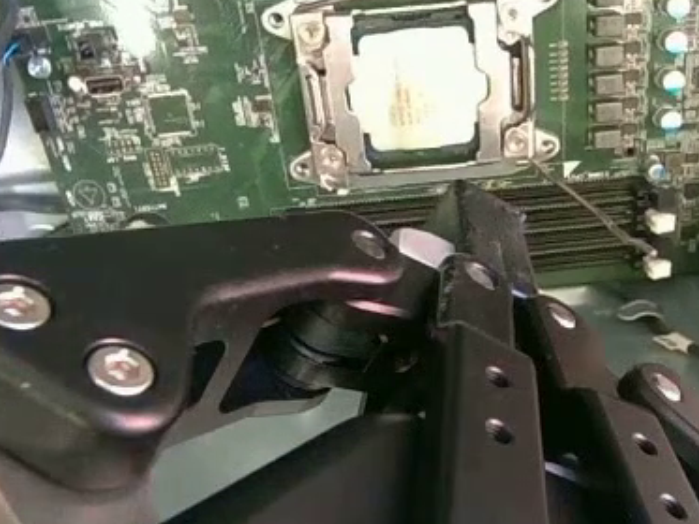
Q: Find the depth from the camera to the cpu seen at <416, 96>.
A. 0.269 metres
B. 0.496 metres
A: A. 0.269 metres
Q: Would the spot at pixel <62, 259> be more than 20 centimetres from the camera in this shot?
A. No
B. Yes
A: A. No
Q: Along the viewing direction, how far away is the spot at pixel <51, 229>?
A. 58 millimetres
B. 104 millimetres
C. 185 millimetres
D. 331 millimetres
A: D. 331 millimetres
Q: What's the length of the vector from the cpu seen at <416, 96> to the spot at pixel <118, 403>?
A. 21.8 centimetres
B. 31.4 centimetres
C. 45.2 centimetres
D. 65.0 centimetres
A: A. 21.8 centimetres
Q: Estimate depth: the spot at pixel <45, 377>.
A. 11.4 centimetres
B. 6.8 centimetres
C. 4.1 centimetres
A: B. 6.8 centimetres
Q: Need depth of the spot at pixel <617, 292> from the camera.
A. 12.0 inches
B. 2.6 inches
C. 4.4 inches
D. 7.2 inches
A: A. 12.0 inches
